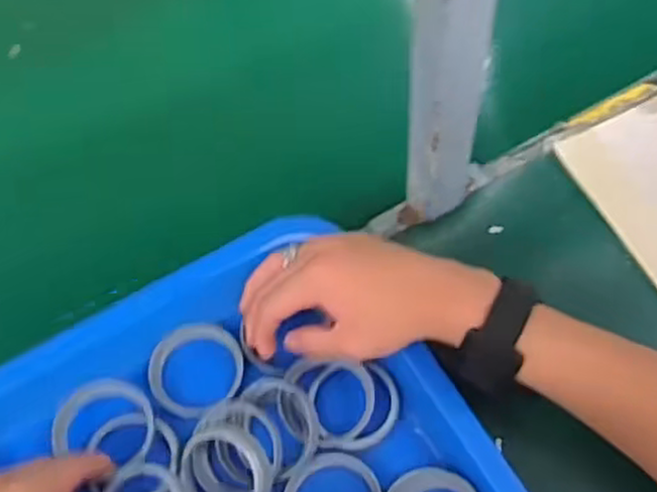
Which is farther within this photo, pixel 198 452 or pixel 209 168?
pixel 209 168

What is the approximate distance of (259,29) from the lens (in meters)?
0.71

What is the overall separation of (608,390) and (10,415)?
36.1cm

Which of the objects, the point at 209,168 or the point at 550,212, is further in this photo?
the point at 209,168

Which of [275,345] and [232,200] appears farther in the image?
[232,200]

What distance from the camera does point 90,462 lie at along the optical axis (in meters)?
0.45

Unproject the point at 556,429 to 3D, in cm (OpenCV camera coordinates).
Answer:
(15.1, 12.2, 48.1)

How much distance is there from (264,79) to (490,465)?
1.391ft

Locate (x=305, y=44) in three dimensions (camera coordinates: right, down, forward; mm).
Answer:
(-20, -183, 714)

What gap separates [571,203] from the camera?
541 mm

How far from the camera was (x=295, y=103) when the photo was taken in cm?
72.4

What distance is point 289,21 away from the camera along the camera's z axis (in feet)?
2.32

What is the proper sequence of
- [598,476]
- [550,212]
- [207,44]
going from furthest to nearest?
[207,44], [550,212], [598,476]

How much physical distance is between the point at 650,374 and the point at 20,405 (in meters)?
0.38

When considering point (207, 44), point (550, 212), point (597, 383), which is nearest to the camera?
point (597, 383)

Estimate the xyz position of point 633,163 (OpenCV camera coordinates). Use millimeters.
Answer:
(227, -62, 551)

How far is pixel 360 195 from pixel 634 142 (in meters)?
0.28

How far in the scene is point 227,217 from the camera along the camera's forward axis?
71.6 centimetres

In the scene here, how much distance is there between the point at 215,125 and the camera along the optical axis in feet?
2.30

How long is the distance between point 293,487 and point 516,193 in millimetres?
260

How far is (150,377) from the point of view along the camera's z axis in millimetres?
491

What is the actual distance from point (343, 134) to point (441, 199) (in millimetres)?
249

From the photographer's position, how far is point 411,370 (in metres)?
0.46
